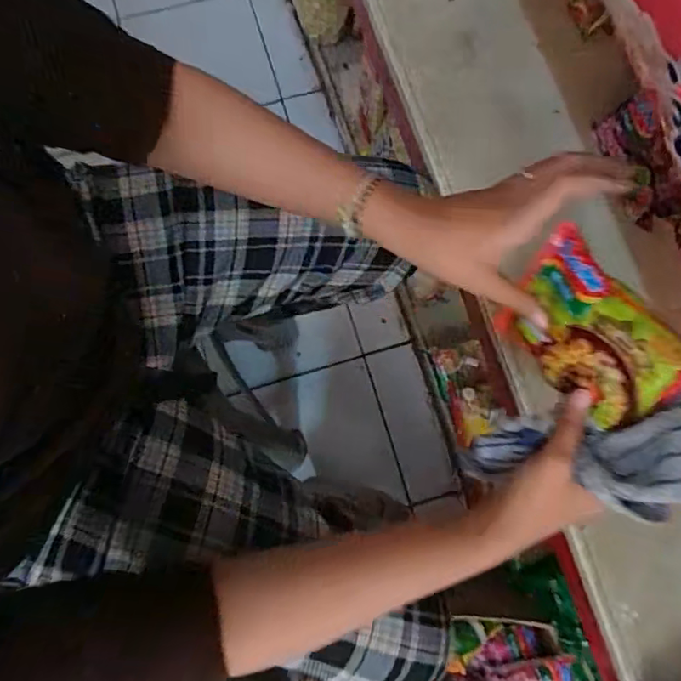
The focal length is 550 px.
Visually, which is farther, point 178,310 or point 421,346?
point 421,346

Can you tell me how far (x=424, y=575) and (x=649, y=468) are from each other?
0.17m

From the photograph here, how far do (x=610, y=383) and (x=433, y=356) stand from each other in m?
0.63

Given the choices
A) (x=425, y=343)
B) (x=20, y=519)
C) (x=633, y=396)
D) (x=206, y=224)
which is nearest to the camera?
(x=633, y=396)

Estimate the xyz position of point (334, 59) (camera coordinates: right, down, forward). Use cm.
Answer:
(-1.2, -61.1, 119.0)

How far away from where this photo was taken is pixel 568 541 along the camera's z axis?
21.87 inches

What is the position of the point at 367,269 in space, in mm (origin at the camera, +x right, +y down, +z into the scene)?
(31, -81, 618)

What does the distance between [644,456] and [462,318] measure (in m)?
0.71

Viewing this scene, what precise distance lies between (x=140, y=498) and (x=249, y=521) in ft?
0.31

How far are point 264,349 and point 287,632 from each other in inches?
28.20

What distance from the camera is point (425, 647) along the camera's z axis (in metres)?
0.47

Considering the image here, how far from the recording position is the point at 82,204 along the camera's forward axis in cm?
51.4

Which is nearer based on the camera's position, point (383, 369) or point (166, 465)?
point (166, 465)

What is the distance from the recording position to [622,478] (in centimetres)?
35.8

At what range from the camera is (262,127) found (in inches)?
16.41

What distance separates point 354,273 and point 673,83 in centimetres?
39.7

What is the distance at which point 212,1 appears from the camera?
139.4cm

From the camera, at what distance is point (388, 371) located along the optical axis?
1328 mm

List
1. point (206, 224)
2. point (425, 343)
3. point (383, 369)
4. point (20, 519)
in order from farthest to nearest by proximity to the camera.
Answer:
point (383, 369), point (425, 343), point (206, 224), point (20, 519)

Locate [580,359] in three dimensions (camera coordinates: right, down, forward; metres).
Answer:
(0.172, 0.013, 0.388)

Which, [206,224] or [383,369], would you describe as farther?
[383,369]

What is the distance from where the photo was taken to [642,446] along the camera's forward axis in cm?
35.6

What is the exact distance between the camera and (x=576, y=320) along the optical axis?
39.2cm
